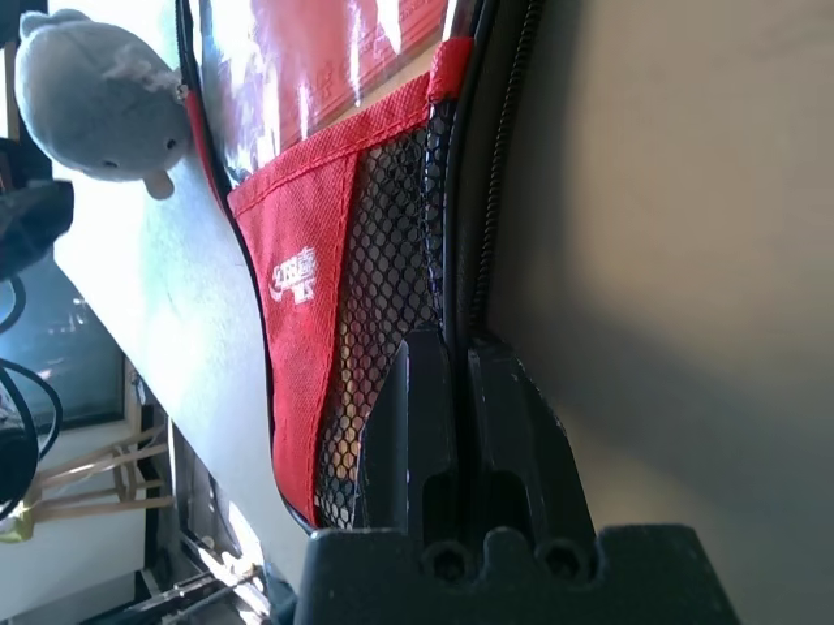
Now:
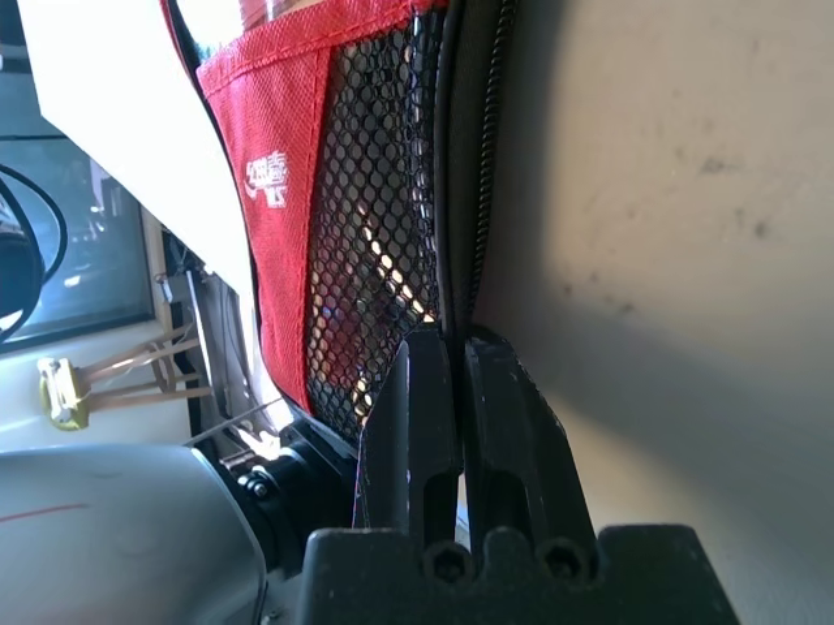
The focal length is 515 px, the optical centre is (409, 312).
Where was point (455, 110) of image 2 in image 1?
moved
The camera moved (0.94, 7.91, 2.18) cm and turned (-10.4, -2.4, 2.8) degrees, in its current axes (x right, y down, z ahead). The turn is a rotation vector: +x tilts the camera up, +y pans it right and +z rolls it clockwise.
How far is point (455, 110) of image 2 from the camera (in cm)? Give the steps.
In image 1: it moved, so can't triangulate
Estimated depth ~ 10.6 cm
